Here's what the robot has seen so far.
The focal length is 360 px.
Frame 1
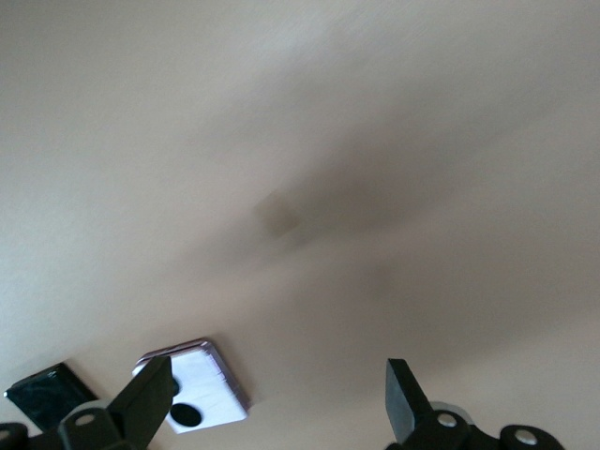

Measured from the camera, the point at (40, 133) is twenty-five centimetres away.
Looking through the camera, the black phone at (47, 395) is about thirty-four centimetres away.
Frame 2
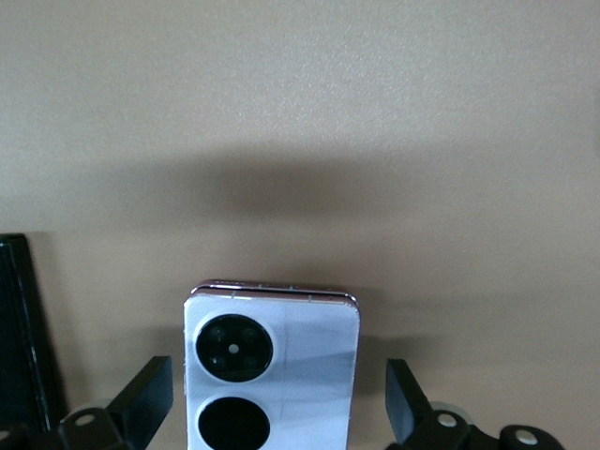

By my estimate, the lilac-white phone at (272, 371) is fifteen centimetres from the camera.
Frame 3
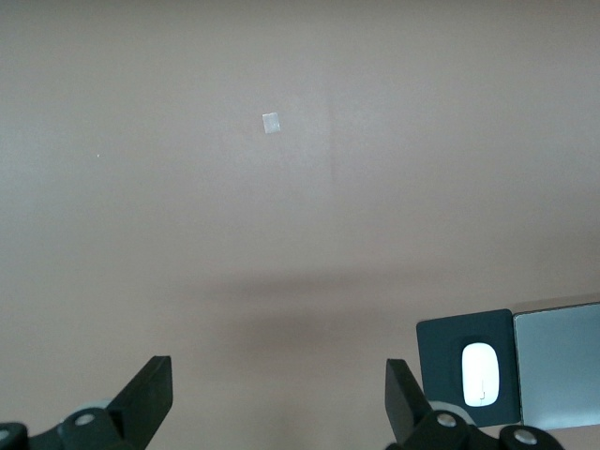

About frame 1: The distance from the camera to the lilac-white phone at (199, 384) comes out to thirty-one centimetres.
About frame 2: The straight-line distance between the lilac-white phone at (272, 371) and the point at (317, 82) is twelve centimetres.
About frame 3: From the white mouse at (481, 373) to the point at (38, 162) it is eighty-one centimetres.
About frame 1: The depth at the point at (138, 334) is thirty-two centimetres.
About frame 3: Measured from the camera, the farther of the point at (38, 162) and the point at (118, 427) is the point at (38, 162).
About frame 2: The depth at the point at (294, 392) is sixteen centimetres.
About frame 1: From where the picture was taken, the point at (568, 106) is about twenty-two centimetres away.
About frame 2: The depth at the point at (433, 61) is fourteen centimetres.
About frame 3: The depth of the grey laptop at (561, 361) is sixty-one centimetres.
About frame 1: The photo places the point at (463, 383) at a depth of thirty-one centimetres.
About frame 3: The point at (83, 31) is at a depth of fifty-seven centimetres.
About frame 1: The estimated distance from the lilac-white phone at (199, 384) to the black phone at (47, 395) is sixteen centimetres.
